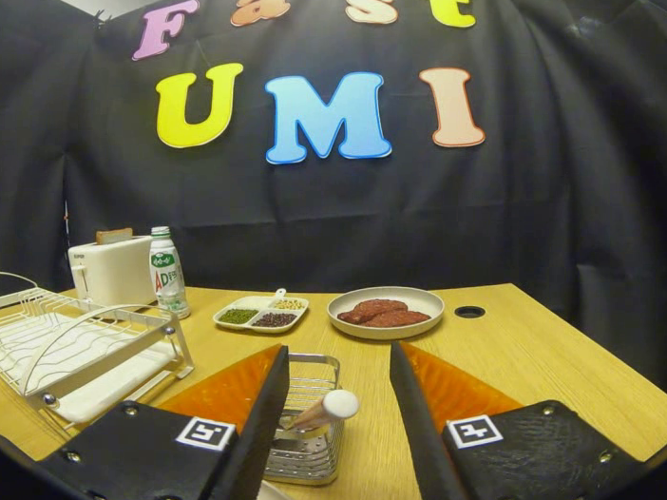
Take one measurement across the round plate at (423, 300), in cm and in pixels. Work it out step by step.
Real size: about 19.9 cm
Edge pixels: (328, 313), (442, 313)
Apparent size = 442 - 328 = 114 px
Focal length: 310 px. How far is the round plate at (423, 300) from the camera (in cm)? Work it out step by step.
Depth = focal length * real size / apparent size = 310 * 19.9 / 114 = 54.1 cm
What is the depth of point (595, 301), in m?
0.63
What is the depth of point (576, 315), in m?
0.69
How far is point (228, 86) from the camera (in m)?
0.81
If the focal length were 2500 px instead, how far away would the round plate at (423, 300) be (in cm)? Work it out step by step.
Depth = focal length * real size / apparent size = 2500 * 19.9 / 114 = 436.4 cm
